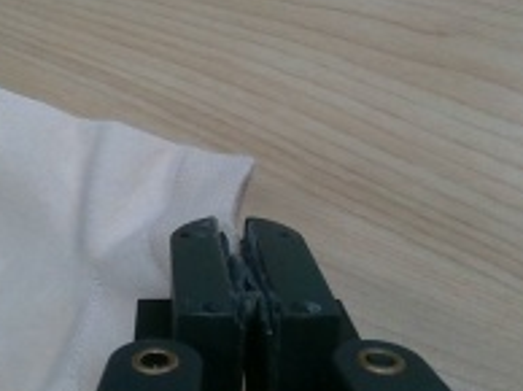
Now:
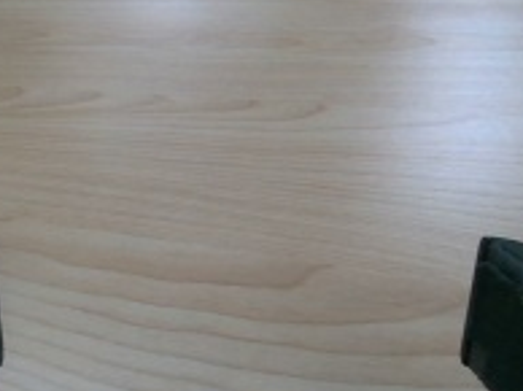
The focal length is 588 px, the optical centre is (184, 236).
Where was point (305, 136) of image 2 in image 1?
out of view
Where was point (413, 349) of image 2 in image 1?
out of view
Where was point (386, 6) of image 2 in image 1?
out of view
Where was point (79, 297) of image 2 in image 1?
out of view
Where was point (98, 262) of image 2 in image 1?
out of view
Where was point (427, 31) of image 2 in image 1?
out of view
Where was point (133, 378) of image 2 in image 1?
out of view
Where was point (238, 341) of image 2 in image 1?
out of view
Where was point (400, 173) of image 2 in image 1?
out of view
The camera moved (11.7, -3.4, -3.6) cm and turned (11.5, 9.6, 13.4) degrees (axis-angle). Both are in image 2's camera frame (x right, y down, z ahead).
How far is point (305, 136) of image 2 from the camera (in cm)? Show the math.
Same point in image 1: out of view, so can't triangulate
Depth by eye ≈ 26.3 cm
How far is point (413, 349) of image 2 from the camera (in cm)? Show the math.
Same point in image 1: out of view, so can't triangulate
Depth by eye ≈ 18.4 cm
